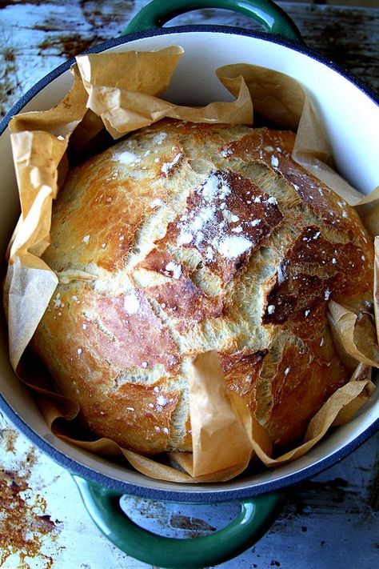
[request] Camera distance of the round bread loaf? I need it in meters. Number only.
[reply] 0.628
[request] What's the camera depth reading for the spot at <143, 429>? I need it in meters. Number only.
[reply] 0.646
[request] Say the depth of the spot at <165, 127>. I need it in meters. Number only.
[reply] 0.678
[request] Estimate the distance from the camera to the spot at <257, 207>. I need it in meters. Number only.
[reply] 0.641
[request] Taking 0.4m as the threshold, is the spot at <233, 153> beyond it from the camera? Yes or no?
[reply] yes
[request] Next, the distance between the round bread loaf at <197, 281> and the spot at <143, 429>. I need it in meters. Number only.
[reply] 0.101
